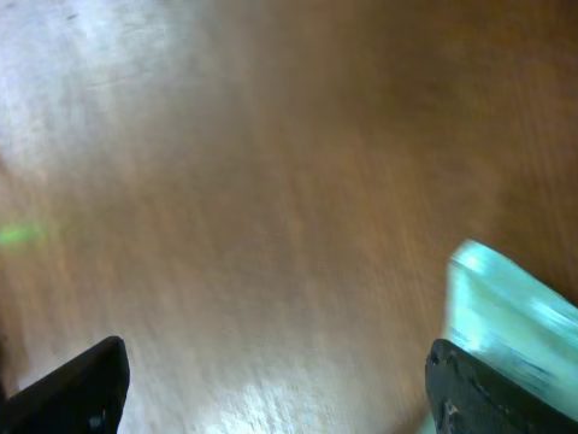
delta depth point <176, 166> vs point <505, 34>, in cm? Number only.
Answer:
4.8
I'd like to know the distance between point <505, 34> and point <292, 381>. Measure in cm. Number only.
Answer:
14.6
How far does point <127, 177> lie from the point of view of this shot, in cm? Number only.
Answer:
18.0
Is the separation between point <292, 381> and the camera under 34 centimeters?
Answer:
Yep
